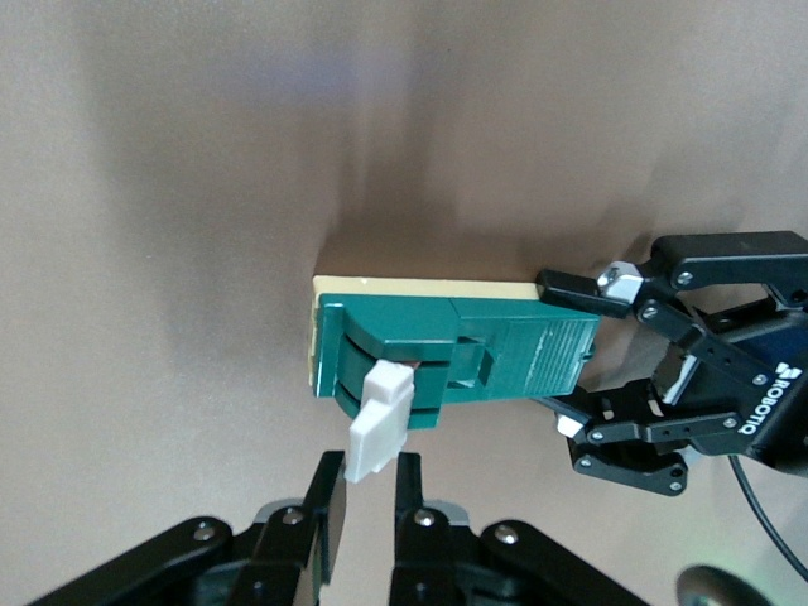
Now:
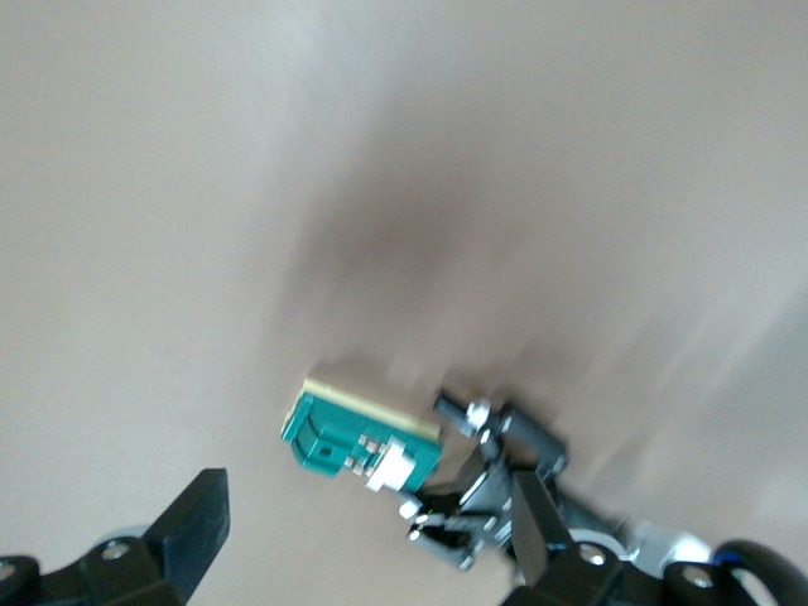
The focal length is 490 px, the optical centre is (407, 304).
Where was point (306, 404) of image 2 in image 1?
[333, 315]
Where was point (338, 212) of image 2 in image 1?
out of view
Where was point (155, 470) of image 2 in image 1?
[144, 513]
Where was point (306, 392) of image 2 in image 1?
[324, 296]
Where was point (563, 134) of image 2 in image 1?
out of view
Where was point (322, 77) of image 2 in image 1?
out of view
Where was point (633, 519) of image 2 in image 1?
out of view
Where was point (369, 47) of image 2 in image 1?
out of view
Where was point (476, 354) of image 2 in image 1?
[604, 110]
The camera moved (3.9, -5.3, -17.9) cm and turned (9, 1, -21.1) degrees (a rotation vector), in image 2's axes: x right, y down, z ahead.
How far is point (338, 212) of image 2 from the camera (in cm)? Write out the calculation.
Match in image 1: out of view, so can't triangulate
Depth ≈ 32.8 cm
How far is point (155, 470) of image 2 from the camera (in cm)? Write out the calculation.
Match in image 1: (144, 513)
Lens distortion: small
Corrected for the turn = (144, 513) rotated by (-9, -1, 21.1) degrees = (38, 489)
Disparity in x = 38 − 155 = -117 px
Pixels from centre = 38 − 407 = -369 px
Depth = (focal length × move right − pixels from centre × move ahead) / disparity = (490 × 3.9 − (-369) × (-17.9)) / (-117) = (1911 − 6605.1) / (-117) = -4694.1 / (-117) = 40.1 cm
